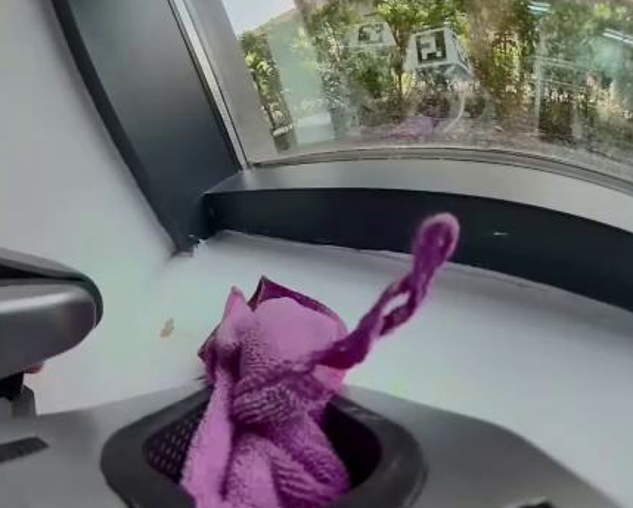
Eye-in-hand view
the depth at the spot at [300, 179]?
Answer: 18.7 centimeters.
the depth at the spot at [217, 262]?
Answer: 21.1 centimeters.
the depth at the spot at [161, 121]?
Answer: 17.0 centimeters.
